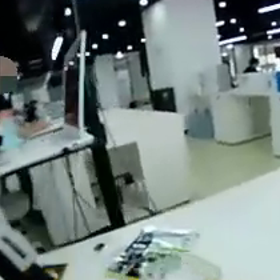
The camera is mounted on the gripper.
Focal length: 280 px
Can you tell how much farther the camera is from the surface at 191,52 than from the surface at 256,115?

87 centimetres.

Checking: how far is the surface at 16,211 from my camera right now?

145 centimetres.

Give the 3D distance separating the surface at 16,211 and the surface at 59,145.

105 centimetres.

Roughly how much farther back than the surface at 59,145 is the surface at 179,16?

380 centimetres.

